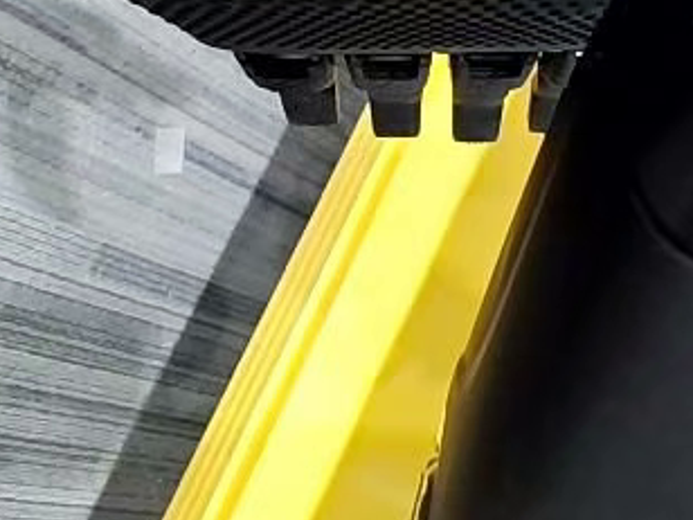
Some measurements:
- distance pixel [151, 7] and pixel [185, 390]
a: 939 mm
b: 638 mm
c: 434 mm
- b
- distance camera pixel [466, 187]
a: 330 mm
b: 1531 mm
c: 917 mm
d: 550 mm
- d
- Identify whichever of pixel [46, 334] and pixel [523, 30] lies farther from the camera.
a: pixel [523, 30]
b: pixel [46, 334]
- b
